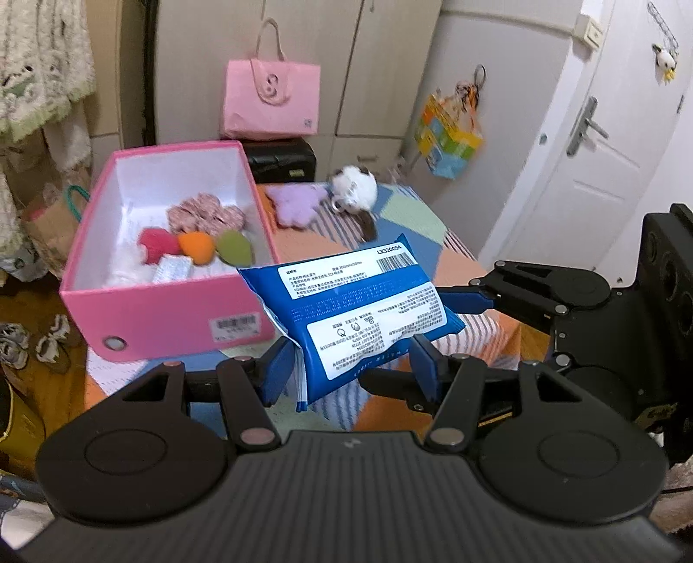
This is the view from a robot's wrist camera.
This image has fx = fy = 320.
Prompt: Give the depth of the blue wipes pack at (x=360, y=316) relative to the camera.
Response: ~17.5 cm

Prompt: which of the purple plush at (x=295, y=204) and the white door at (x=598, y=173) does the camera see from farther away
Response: The white door

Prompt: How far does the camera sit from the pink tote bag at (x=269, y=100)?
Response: ~91.9 cm

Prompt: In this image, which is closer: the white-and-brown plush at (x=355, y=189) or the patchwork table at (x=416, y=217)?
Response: The white-and-brown plush

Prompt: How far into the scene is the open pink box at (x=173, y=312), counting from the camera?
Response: ~24.8 cm

